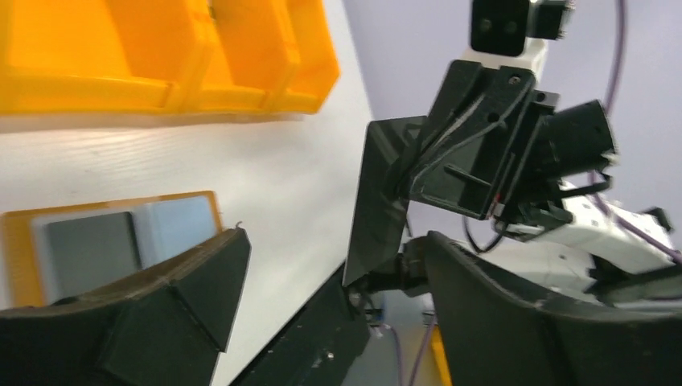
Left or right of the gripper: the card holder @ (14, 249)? Left
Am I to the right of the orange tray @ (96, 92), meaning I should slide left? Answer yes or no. Yes
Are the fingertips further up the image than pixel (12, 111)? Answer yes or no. No
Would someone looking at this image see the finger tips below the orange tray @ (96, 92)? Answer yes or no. Yes
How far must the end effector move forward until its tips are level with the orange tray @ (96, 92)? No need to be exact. 10 centimeters
